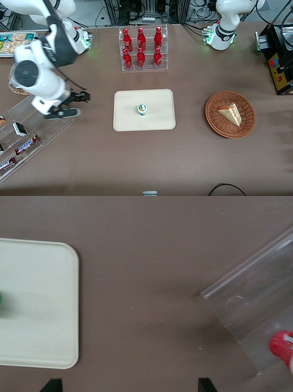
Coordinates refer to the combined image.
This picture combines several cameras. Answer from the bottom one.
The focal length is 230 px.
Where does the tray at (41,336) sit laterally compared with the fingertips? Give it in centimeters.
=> 21.4 cm to the left
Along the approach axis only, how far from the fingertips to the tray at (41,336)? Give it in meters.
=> 0.328 m
